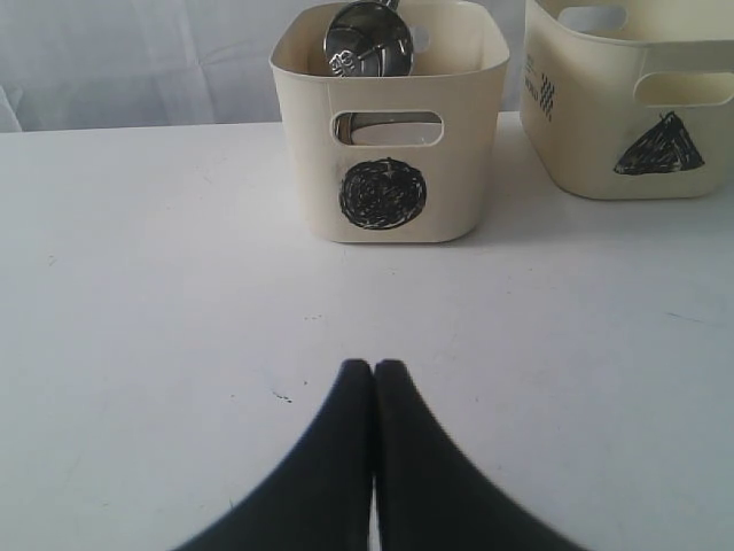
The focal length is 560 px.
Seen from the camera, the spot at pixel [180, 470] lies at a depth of 30.1 cm.
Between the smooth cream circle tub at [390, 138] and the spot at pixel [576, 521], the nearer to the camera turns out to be the spot at pixel [576, 521].
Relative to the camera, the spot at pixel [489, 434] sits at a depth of 31.1 cm.
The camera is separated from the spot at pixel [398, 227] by 45.0 cm.
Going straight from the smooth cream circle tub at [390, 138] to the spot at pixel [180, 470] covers 25.9 cm.
